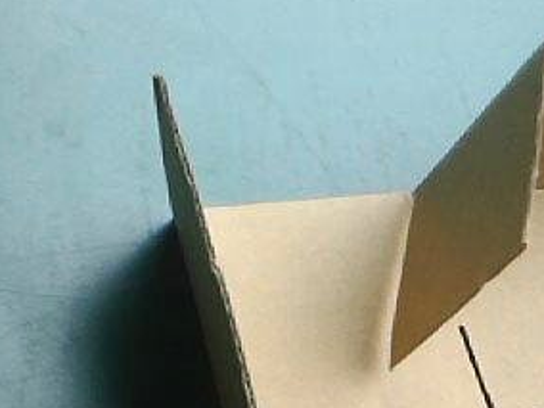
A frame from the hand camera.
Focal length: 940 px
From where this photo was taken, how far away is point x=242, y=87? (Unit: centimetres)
40.4
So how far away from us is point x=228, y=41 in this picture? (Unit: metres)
0.413
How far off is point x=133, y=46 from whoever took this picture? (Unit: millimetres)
395
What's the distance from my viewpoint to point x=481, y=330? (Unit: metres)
0.379
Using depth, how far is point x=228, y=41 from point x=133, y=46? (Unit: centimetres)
4.4
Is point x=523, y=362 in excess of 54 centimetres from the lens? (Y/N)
N
